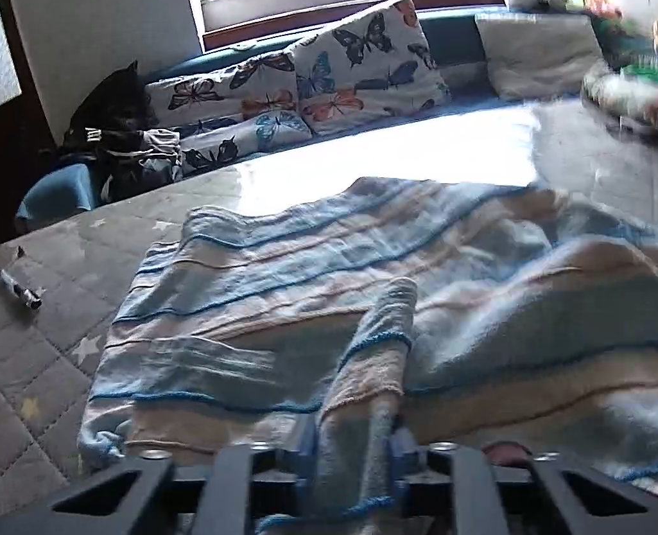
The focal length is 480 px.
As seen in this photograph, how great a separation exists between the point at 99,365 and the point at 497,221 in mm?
267

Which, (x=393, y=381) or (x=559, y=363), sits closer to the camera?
(x=393, y=381)

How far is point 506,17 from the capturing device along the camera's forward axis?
1796 mm

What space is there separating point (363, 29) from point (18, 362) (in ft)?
5.899

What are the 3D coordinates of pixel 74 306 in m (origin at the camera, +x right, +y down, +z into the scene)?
(-0.208, 0.028, 0.349)

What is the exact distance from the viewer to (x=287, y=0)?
231.8cm

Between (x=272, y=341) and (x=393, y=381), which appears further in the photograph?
(x=272, y=341)

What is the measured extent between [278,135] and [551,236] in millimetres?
1501

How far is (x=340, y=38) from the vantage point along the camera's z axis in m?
1.739

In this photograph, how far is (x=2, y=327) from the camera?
348 millimetres

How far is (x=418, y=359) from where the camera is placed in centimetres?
19.1

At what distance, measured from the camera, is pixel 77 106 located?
1.857 m

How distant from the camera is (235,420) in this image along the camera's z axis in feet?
0.614

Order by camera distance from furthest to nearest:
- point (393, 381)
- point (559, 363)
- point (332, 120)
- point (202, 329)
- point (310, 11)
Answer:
point (310, 11) → point (332, 120) → point (202, 329) → point (559, 363) → point (393, 381)

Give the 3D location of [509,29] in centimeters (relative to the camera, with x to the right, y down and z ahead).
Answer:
(76.4, -105.4, 179.4)

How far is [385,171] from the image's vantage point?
0.441 meters

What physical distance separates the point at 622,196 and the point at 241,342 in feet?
1.034

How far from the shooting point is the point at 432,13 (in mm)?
1878

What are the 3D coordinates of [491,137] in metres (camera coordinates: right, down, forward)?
(0.171, -0.141, 0.478)

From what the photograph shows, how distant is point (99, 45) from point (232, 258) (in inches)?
76.60

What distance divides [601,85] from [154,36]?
184.6cm

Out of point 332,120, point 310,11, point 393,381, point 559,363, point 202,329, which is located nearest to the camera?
point 393,381

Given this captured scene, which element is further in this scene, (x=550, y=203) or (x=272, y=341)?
(x=550, y=203)
